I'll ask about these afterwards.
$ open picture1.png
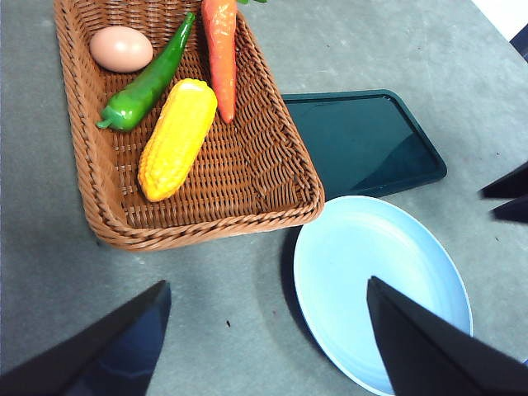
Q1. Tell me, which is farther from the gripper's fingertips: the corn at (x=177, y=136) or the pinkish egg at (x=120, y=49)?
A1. pinkish egg

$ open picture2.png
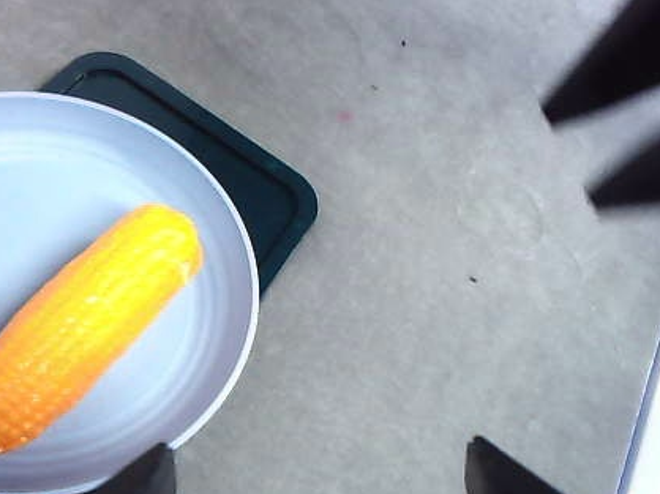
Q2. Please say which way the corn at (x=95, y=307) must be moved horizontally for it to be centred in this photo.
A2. right

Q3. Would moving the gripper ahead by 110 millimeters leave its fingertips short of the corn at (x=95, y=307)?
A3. Yes

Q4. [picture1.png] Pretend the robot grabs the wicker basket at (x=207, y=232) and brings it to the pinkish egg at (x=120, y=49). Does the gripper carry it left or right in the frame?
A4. left

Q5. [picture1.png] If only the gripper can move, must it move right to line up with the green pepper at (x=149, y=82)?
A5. No

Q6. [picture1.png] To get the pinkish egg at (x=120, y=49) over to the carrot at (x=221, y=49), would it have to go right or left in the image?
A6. right

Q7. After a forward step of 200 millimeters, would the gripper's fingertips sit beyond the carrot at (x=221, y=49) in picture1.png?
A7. No

